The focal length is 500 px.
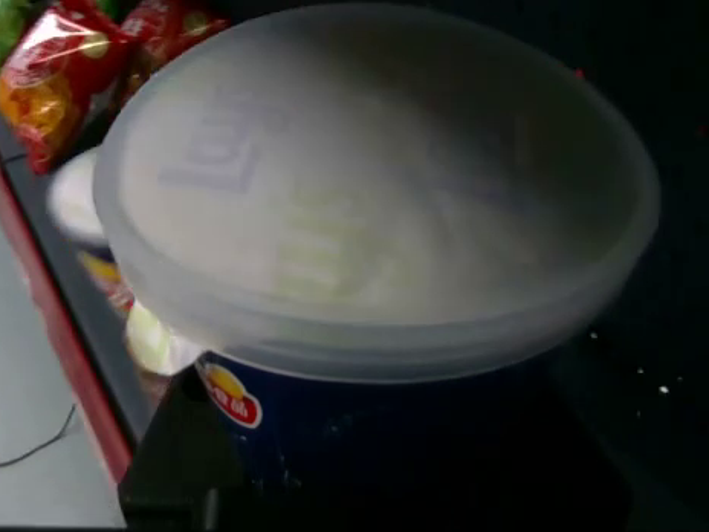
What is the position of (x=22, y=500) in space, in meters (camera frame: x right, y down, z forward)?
(-0.774, 0.549, 1.091)

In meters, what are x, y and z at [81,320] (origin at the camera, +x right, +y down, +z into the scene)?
(-0.241, 0.048, 0.422)

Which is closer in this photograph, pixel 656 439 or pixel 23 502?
pixel 656 439

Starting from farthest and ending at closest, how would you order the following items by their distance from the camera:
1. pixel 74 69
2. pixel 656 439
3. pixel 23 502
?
1. pixel 23 502
2. pixel 74 69
3. pixel 656 439

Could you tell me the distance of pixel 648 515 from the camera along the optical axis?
36.5 centimetres

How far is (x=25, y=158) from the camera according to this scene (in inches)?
21.94

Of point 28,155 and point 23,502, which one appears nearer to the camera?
point 28,155

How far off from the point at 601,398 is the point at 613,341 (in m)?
0.045

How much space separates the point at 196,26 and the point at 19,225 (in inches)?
11.53

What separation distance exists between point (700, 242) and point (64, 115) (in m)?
0.597

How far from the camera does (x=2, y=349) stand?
52.54 inches

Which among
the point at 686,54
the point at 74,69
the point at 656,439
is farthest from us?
the point at 74,69

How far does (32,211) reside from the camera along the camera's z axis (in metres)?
0.502

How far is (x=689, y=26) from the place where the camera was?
0.905 ft

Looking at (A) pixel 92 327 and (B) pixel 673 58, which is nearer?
(B) pixel 673 58

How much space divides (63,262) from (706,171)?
0.504 m

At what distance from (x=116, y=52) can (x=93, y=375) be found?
357 mm

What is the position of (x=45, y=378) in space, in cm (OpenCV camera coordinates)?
(-84.3, 30.7, 128.7)

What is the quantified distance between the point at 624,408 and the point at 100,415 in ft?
1.286

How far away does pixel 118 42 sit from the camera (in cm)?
52.4

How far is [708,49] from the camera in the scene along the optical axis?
27.3 cm

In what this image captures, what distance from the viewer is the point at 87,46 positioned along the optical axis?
1.691 ft

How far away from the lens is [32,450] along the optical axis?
116.5 centimetres
